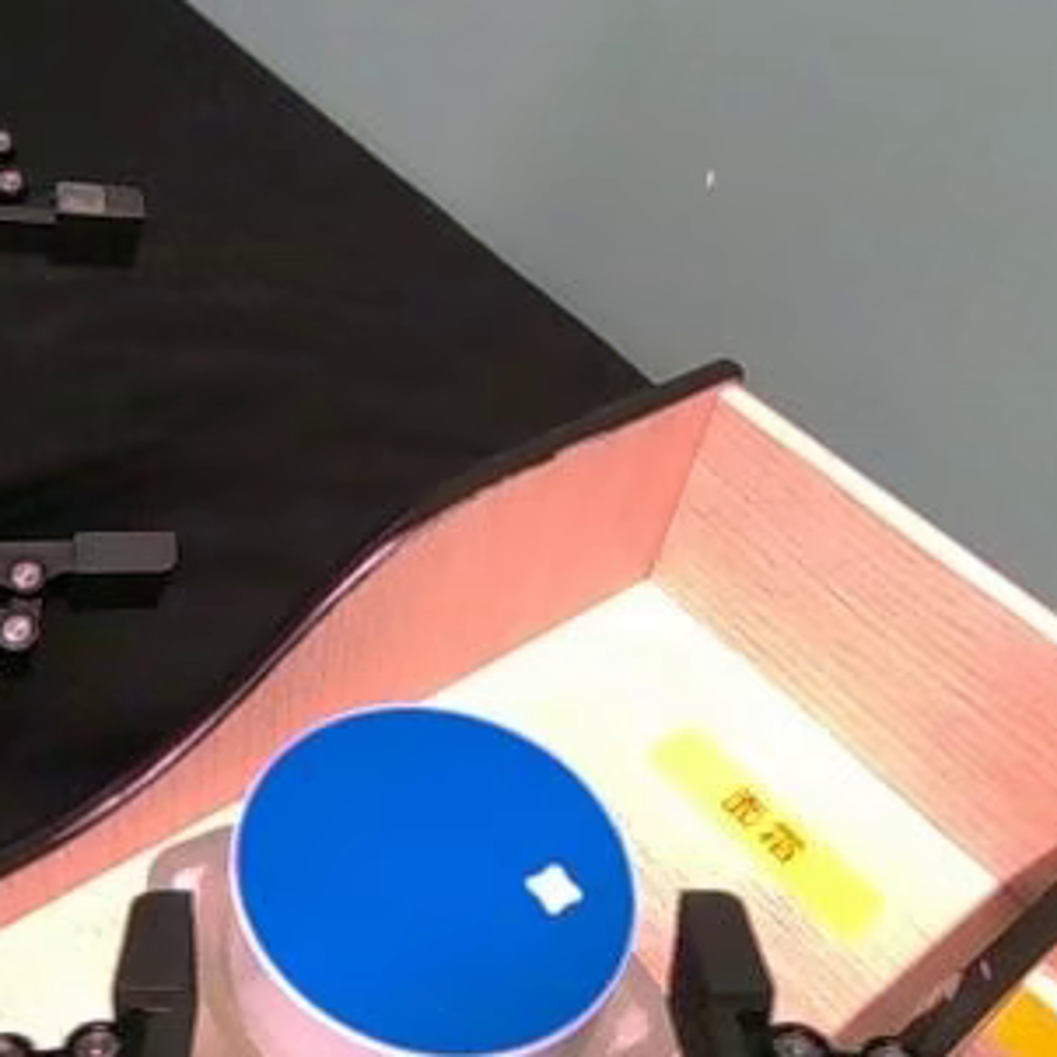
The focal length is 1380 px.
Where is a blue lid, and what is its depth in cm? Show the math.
Location: (425, 876)
Endpoints: (261, 783), (611, 983)
Apparent span = √((611 − 261)² + (983 − 783)²) = 403 px
Actual span ≈ 4.5 cm
Depth = focal length × actual span ÷ apparent span = 1380 × 4.5 ÷ 403 = 15.4 cm
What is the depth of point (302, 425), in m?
0.469
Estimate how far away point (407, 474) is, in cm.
45.7
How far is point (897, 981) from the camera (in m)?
0.238
